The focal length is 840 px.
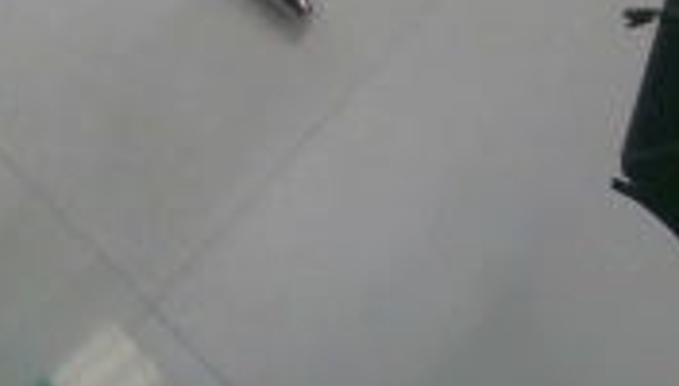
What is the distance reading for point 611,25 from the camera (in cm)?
20.0

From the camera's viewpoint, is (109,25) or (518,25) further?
(518,25)

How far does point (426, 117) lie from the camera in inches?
7.16

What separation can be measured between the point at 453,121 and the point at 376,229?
2.9 centimetres

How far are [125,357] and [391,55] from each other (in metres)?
0.087

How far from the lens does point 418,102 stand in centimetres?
18.2

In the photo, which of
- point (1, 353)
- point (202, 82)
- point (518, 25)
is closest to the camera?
point (1, 353)

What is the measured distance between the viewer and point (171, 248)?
0.526ft

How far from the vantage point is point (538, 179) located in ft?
0.612

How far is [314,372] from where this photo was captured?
0.539ft

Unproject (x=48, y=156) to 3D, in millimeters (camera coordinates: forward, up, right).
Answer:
(156, 7, -56)

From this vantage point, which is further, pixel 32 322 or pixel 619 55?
pixel 619 55

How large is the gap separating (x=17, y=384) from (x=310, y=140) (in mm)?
73

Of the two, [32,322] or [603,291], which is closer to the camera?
[32,322]

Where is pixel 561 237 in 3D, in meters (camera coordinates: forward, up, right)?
(0.185, -0.008, 0.043)

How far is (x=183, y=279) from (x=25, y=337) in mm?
31

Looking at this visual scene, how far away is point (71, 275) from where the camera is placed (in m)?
0.153

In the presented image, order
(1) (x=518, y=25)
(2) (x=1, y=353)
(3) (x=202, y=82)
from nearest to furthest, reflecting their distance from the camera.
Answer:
(2) (x=1, y=353)
(3) (x=202, y=82)
(1) (x=518, y=25)

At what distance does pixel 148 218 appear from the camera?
0.525 feet

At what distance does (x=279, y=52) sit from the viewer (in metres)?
0.175

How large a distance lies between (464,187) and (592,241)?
2.8 cm

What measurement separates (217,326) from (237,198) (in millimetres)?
25

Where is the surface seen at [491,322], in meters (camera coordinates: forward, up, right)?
(0.177, -0.024, 0.028)
